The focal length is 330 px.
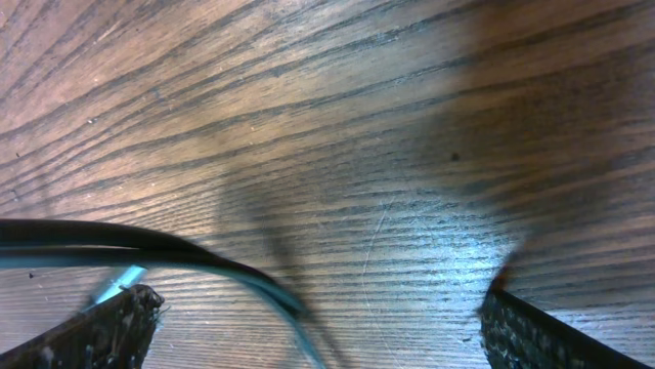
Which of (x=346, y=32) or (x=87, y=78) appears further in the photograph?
(x=87, y=78)

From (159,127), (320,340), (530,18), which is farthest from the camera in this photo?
(320,340)

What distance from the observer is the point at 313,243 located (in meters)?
0.109

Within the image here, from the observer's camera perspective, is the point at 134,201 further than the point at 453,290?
Yes

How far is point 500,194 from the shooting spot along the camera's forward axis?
0.081 meters

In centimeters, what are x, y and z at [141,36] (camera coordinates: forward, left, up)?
(9.6, 5.3, 4.3)

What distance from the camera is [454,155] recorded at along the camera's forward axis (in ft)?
0.265

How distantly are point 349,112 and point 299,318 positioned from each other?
85mm

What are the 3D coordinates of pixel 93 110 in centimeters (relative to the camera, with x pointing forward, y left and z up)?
(11.7, 8.2, 2.6)

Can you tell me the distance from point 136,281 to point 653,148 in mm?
190

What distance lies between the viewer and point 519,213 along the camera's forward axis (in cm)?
8.2

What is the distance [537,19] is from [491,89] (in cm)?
1.5

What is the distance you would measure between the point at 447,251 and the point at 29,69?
15.6cm

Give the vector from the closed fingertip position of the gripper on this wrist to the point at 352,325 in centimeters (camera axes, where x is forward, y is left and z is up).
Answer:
(2.6, -1.0, -1.7)

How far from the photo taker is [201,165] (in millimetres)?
111

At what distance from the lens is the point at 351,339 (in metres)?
0.125

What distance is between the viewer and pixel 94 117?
118mm

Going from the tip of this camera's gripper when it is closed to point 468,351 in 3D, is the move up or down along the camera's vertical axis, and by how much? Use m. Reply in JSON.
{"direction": "down", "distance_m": 0.020}

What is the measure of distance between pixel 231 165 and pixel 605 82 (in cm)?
9.6

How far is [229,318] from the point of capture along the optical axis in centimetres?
14.6

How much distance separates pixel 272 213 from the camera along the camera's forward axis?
109mm

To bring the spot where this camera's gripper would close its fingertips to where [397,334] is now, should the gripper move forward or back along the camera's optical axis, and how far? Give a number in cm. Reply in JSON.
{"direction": "forward", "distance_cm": 2.0}

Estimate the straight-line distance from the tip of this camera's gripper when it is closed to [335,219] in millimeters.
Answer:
25

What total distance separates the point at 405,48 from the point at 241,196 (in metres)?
0.068

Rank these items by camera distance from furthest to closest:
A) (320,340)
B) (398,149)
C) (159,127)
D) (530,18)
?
(320,340), (159,127), (398,149), (530,18)

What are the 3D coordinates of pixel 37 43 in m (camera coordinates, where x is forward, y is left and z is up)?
(0.111, 0.097, 0.047)
